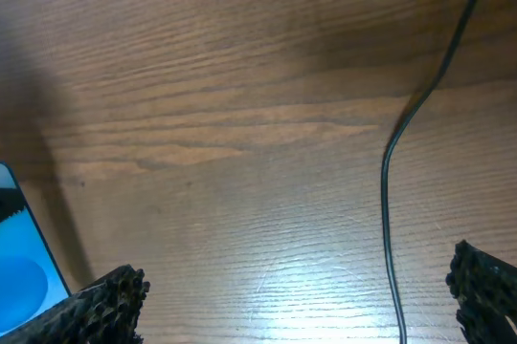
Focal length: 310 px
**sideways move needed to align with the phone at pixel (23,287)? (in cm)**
Left: 20 cm.

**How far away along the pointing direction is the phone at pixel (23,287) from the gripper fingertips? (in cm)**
Roughly 11 cm.

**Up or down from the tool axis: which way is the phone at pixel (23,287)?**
Down.

